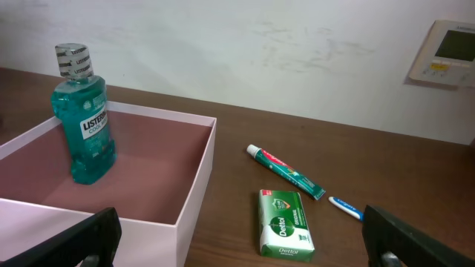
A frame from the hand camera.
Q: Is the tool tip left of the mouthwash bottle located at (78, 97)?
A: no
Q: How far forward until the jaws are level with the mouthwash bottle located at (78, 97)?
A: 0.186 metres
